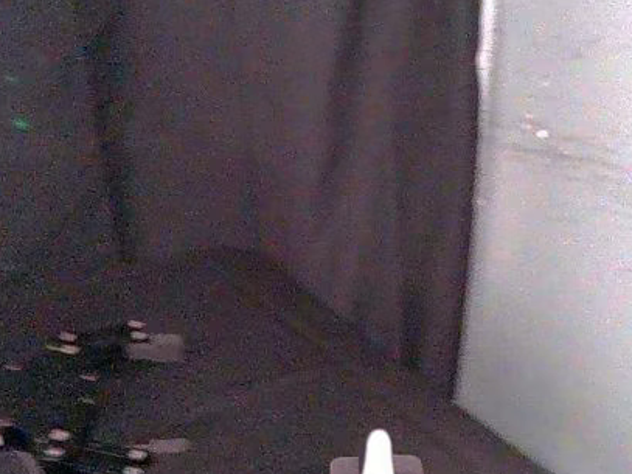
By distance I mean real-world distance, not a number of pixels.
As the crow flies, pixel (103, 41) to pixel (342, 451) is 49.8 cm.
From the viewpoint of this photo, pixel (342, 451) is 48.0 cm away.
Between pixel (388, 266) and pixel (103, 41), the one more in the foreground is pixel (103, 41).
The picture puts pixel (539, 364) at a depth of 82.0 cm.
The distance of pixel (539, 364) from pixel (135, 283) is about 54.0 cm.
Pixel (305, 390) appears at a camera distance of 55.0 cm.
